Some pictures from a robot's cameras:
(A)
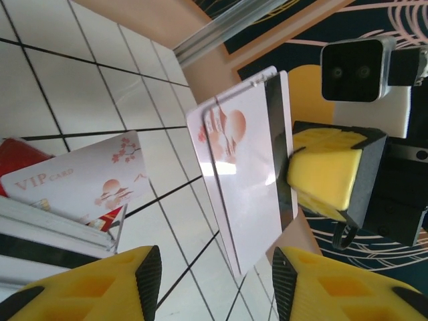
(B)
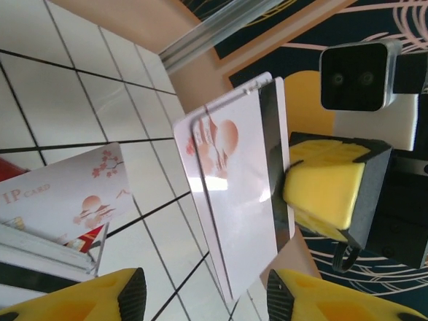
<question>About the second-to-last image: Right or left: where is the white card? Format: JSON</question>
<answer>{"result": "left"}</answer>
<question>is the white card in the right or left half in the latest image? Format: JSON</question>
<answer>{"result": "left"}</answer>
